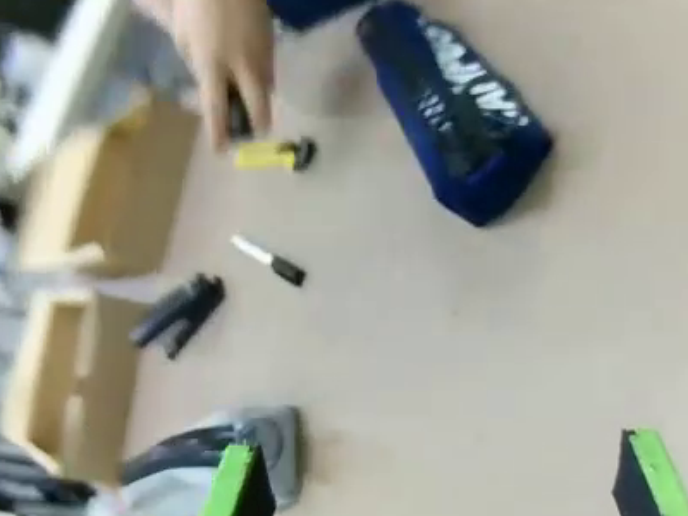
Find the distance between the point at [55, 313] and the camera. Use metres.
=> ~0.870 m.
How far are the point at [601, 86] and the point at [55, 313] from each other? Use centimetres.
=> ~79.6 cm.
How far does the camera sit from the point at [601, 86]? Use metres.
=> ~0.397 m.
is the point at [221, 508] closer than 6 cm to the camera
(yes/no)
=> No.
